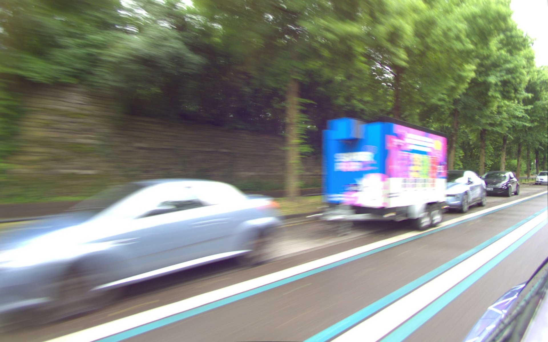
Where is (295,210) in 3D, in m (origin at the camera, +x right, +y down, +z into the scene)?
(0.78, 1.27, 8.75)

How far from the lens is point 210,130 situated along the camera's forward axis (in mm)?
13919

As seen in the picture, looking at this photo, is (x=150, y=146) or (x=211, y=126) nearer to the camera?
(x=150, y=146)

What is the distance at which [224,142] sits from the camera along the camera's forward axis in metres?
14.3

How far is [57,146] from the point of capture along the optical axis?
32.7ft

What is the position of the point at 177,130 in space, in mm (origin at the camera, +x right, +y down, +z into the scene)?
(-4194, -1621, 12808)

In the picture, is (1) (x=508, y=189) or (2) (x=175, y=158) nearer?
(2) (x=175, y=158)

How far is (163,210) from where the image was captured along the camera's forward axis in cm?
486

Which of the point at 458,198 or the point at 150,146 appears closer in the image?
the point at 458,198

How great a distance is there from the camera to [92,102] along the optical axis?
35.6ft

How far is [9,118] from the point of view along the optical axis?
30.1 feet

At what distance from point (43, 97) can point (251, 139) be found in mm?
8930

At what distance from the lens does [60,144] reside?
1003 cm

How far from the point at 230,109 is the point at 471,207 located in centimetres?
1193

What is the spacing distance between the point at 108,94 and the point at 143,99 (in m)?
2.70

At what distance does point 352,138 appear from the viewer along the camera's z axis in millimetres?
7148

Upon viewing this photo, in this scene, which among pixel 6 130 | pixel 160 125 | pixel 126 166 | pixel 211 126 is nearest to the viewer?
pixel 6 130

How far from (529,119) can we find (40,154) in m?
37.6

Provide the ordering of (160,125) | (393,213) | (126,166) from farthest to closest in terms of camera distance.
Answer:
1. (160,125)
2. (126,166)
3. (393,213)

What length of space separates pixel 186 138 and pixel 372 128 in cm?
894

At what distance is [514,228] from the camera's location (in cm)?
731

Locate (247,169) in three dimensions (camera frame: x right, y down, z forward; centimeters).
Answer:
(-124, 7, 1506)

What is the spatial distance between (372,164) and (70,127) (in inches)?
410
